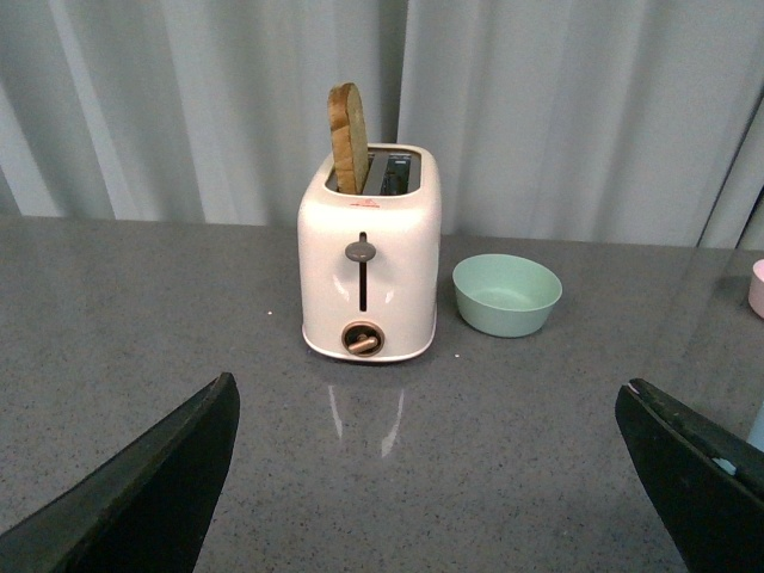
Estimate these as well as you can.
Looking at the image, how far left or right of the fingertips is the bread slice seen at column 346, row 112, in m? Left: 0.039 meters.
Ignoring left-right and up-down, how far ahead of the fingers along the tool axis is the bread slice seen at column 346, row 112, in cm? 36.2 centimeters.
